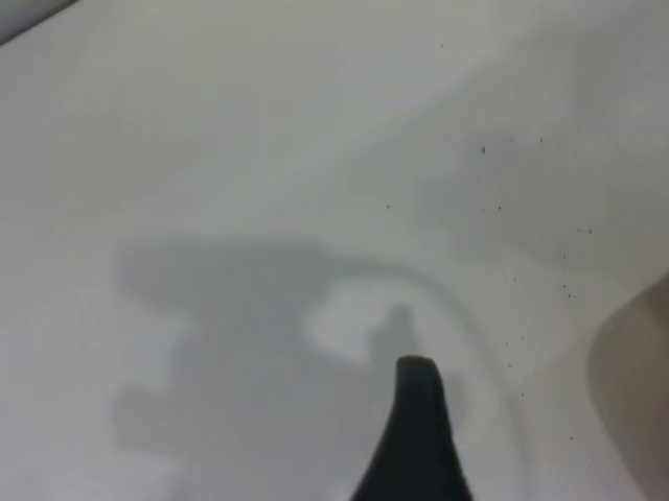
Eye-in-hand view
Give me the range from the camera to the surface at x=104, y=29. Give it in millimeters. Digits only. 307
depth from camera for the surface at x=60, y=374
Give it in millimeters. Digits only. 292
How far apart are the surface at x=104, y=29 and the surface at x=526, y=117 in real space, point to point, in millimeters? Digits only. 210
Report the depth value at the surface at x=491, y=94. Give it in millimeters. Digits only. 324
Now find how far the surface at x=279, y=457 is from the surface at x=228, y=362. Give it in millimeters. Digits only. 50
